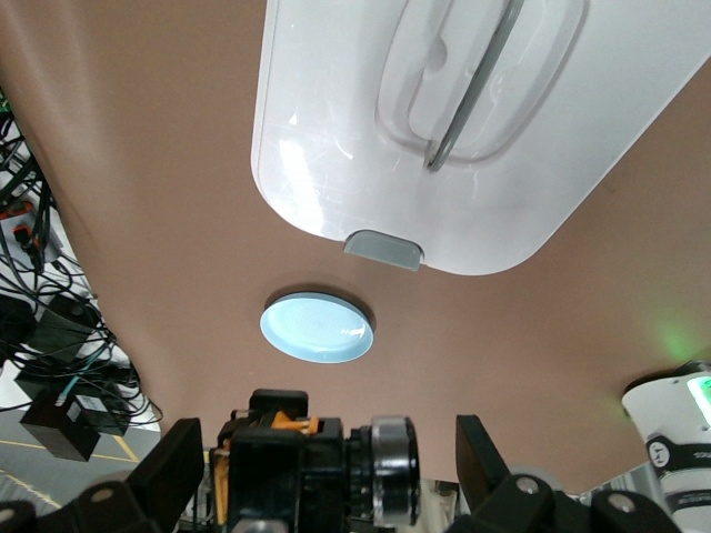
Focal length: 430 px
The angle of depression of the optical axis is 43 deg.
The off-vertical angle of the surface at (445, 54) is 79 deg.
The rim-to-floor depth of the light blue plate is 1.1 cm.
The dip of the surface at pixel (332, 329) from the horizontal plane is 2 deg.
